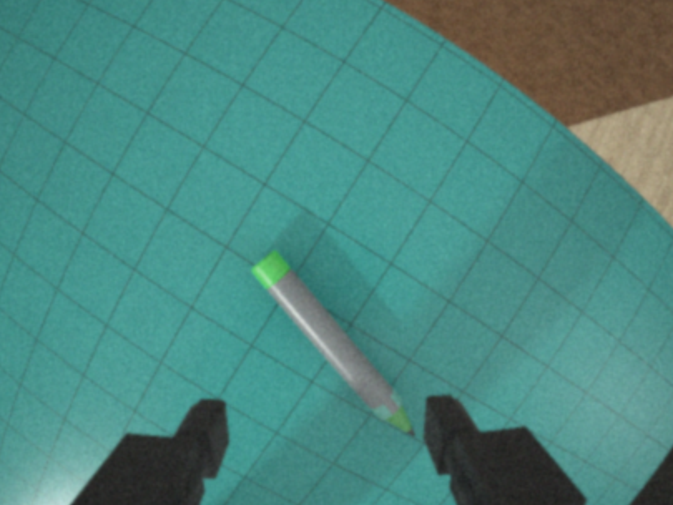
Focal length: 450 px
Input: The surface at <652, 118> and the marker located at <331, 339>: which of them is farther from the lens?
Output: The surface at <652, 118> sits farther back.
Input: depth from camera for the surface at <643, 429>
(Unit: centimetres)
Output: 28.0 centimetres from the camera.
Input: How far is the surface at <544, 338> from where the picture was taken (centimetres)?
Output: Maybe 26.8 centimetres.
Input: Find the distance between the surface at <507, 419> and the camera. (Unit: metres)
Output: The camera is 0.273 metres from the surface at <507, 419>.
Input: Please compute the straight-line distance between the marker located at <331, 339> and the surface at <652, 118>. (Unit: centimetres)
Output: Straight line: 124.9 centimetres.
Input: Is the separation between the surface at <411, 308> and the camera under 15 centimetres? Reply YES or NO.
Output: NO
